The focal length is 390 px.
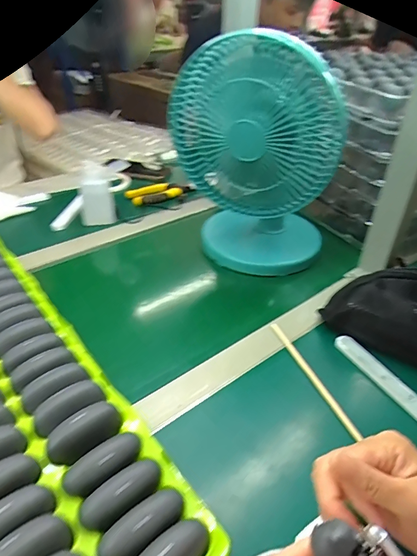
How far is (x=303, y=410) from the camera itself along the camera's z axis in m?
0.405

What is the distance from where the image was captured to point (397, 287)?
1.515 feet

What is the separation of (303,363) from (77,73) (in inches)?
86.39

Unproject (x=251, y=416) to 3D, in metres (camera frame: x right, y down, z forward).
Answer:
(0.045, 0.144, 0.411)

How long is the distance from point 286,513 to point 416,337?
240mm

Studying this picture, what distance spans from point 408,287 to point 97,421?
0.367 metres

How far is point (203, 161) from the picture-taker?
21.91 inches

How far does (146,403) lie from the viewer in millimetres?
414

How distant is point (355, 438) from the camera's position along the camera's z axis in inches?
14.89

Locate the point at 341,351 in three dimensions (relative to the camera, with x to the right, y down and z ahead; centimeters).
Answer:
(15.9, 8.8, 47.3)

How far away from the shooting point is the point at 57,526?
0.930 feet

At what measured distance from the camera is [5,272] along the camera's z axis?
21.04 inches

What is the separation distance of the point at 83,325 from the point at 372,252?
576 millimetres

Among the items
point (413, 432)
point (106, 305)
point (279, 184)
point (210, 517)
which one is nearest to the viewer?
point (210, 517)

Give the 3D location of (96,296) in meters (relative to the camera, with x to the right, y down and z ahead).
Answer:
(-0.230, 0.039, 0.809)

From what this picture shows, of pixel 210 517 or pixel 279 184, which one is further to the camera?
pixel 279 184

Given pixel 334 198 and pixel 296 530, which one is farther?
pixel 334 198

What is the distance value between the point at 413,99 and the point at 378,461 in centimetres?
44.5

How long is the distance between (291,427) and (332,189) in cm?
45.3

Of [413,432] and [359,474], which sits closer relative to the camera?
[359,474]

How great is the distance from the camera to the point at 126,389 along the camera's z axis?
2.849ft

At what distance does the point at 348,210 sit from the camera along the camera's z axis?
2.270 ft

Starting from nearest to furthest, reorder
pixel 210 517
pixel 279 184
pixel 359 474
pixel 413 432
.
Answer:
pixel 359 474 < pixel 210 517 < pixel 413 432 < pixel 279 184
